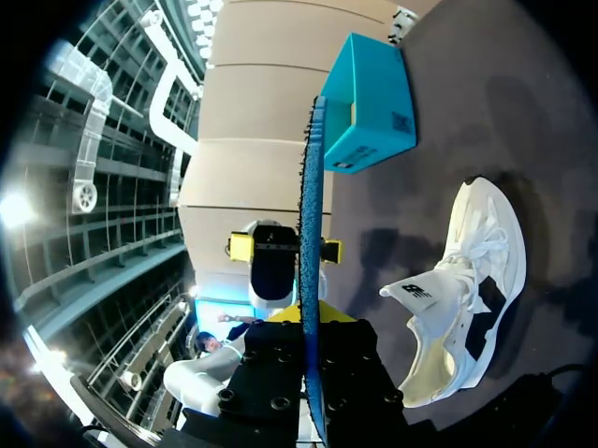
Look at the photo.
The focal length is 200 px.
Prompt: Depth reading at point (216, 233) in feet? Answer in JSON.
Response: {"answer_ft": 5.4}

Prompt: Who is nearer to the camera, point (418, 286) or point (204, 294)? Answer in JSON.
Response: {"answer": "point (418, 286)"}

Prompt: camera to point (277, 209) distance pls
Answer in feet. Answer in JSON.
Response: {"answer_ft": 5.3}

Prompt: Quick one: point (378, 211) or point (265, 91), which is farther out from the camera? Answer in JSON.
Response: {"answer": "point (265, 91)"}

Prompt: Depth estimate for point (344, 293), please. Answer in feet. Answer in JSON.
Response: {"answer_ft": 2.2}

